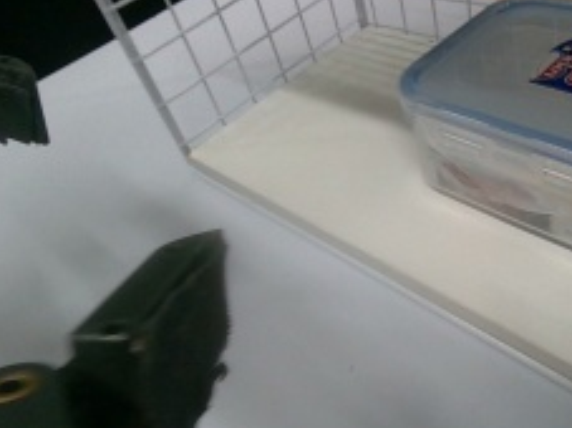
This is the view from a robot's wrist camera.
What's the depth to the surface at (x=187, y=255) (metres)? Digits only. 0.087
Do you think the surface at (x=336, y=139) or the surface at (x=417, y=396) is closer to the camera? surface at (x=417, y=396)
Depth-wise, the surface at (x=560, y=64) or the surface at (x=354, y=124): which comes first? surface at (x=560, y=64)
